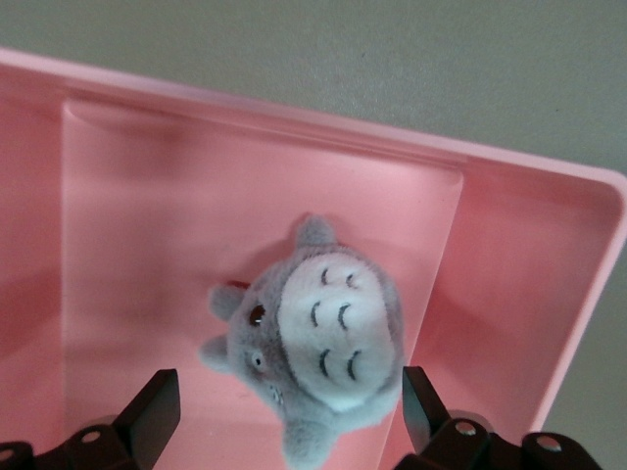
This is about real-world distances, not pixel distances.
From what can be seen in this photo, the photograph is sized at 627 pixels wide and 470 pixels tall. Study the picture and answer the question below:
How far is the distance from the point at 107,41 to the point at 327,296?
16.2cm

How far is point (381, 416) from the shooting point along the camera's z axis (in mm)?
167

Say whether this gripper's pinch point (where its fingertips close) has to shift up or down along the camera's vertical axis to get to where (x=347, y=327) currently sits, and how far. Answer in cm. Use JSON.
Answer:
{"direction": "up", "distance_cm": 2.1}

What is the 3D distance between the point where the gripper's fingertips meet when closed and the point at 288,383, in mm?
4

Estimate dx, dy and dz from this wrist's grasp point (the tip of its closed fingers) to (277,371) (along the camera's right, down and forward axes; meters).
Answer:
(-0.006, 0.000, 0.003)

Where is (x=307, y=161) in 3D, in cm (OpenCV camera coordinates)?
(-0.5, -4.1, 20.6)

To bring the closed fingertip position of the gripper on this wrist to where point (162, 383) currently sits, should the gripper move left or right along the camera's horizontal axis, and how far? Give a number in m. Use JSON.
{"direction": "left", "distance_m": 0.044}

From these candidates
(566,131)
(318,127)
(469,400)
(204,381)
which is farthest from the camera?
(204,381)

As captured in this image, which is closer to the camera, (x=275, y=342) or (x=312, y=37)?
(x=275, y=342)

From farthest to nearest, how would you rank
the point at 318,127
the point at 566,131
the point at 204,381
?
1. the point at 204,381
2. the point at 566,131
3. the point at 318,127

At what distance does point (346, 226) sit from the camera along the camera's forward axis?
21.9 centimetres

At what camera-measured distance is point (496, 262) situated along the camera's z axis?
0.590 ft

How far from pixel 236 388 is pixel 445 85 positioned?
0.22 meters

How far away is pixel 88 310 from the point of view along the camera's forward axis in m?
0.22

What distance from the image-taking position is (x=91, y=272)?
0.712 feet

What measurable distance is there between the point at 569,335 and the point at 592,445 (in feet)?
0.73

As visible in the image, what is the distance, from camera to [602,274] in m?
0.13

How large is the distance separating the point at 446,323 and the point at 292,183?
0.12m

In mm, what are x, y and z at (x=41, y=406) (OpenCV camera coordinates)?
(-160, 99, 219)

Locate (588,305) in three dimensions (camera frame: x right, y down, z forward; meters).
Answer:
(0.095, 0.024, 0.130)

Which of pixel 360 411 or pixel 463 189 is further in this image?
pixel 463 189

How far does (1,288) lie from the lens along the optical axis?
0.17m

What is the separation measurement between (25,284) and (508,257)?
235 mm

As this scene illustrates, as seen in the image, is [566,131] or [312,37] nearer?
[312,37]

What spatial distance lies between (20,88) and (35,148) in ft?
0.11

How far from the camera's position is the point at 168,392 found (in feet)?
0.45

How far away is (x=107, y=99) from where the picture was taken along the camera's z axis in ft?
0.62
